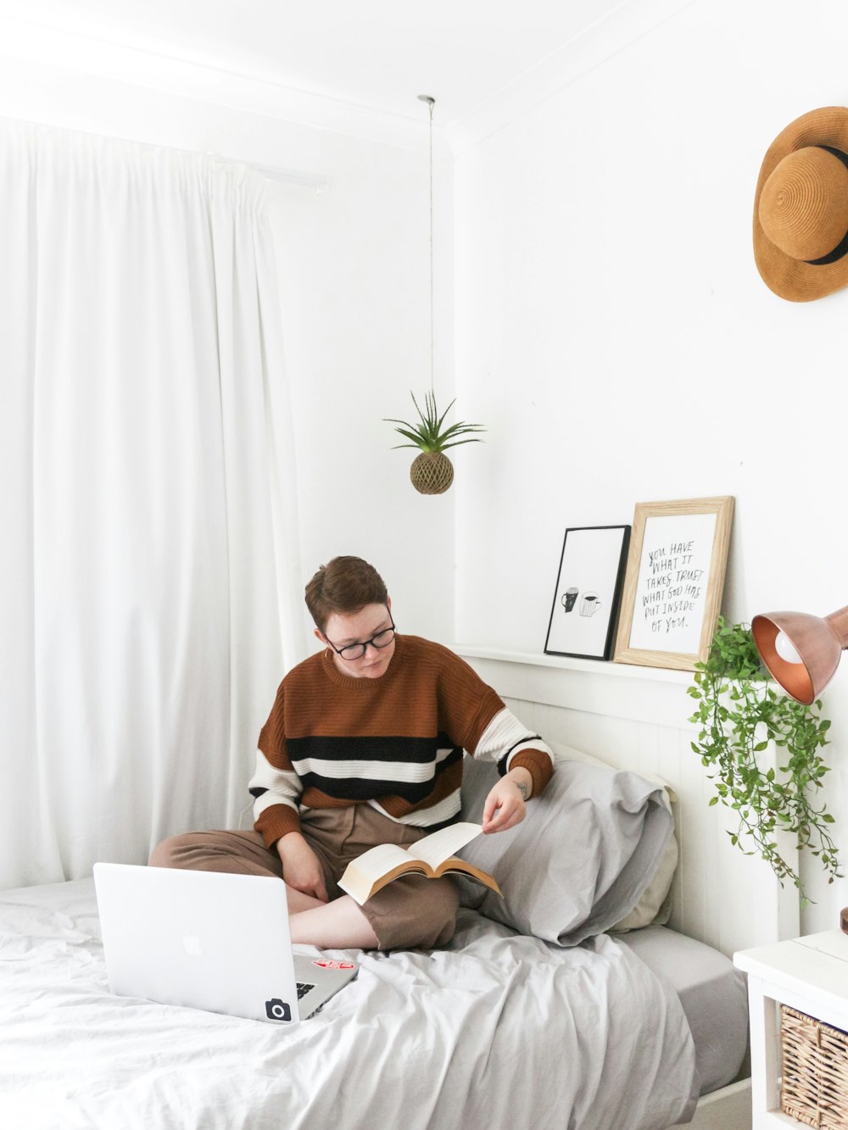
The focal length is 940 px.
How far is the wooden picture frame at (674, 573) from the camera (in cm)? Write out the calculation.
Endpoints: (686, 500), (661, 668)
Actual size ≈ 36.4 cm
Size in the image = √((686 − 661)² + (668 − 500)²) = 170 px
Depth = focal length × actual size / size in the image = 940 × 36.4 / 170 = 201.3 cm
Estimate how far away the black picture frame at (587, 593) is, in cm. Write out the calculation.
Endpoints: (598, 527), (577, 658)
Actual size ≈ 32.1 cm
Size in the image = √((598 − 577)² + (658 − 527)²) = 133 px
Depth = focal length × actual size / size in the image = 940 × 32.1 / 133 = 226.9 cm
